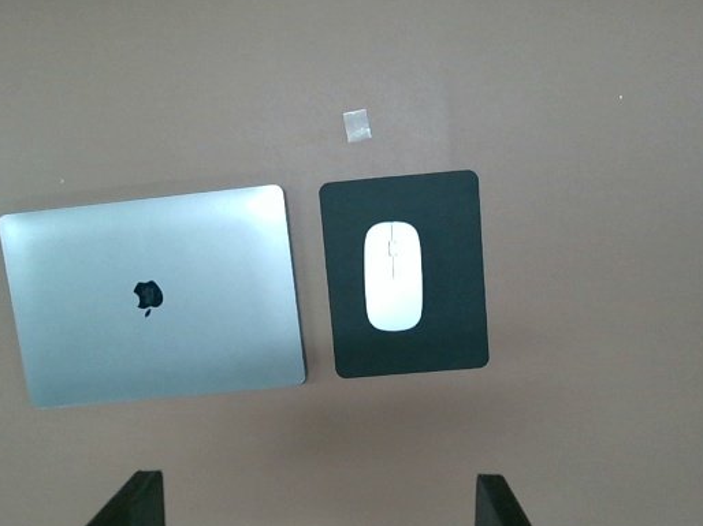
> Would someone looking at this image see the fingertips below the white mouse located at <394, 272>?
Yes.
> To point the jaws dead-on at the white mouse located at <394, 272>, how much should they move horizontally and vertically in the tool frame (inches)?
It's 2.0 in to the right and 1.6 in up.
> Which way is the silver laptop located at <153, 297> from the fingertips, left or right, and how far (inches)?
About 7.9 in to the left, I think.
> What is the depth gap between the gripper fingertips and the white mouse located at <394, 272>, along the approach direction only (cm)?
Close to 39.3 cm.
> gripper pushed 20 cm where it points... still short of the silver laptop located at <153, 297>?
yes
